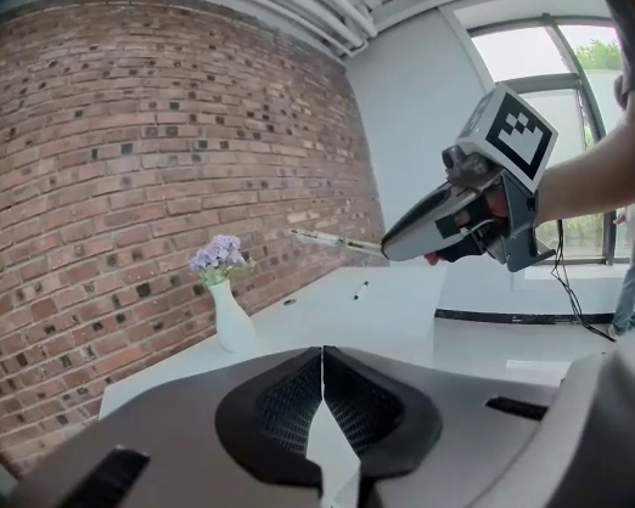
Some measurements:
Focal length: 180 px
Looking at the point at (218,300) and the point at (319,304), the camera sits closer to the point at (218,300).
Judging by eye, the point at (342,299) is 27.7 inches from the camera.
The distance of the point at (319,304) from the point at (239,288) is about 13.1 inches.
